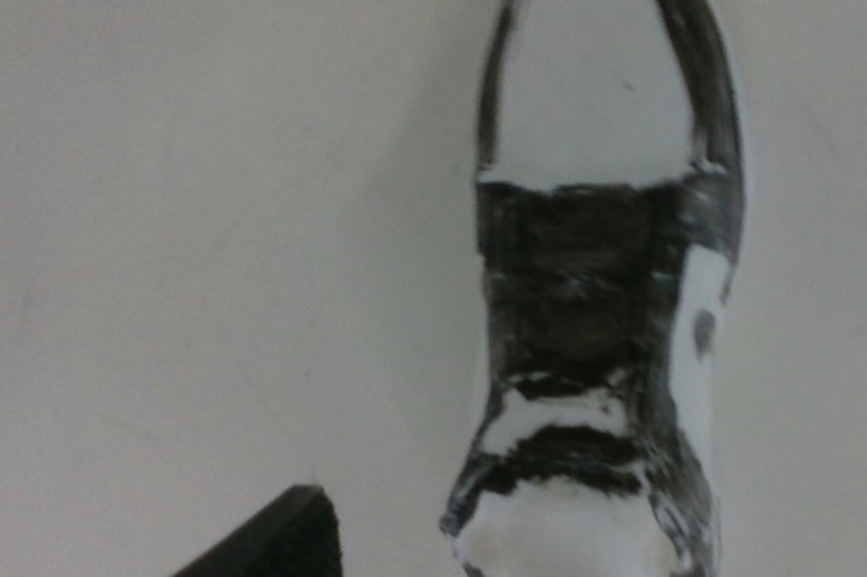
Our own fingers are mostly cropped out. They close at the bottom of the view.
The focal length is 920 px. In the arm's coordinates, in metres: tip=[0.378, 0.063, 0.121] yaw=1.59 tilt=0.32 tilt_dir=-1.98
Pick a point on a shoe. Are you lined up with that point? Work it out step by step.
Shoe: pixel (577, 525)
Going straight down, the gripper lands at: (707, 380)
Error right in the picture ≈ -0.017 m
Error up in the picture ≈ -0.019 m
Picture right, in the arm's axes = (cos(yaw), sin(yaw)) = (cos(1.59), sin(1.59)) = (-0.019, 1.000)
Picture up, in the arm's axes = (-sin(yaw), cos(yaw)) = (-1.000, -0.019)
Move = error right × picture right + error up × picture up = -0.017 × (-0.019, 1.000) + (-0.019) × (-1.000, -0.019) = (0.019, -0.017) m
Target = tip + move = (0.378, 0.063) + (0.019, -0.017) = (0.397, 0.046) m
Distance to move = √(0.019² + (-0.017)²) = 0.025 m
Lined up (within 0.02 m)? 0.025 ≥ 0.02, so no
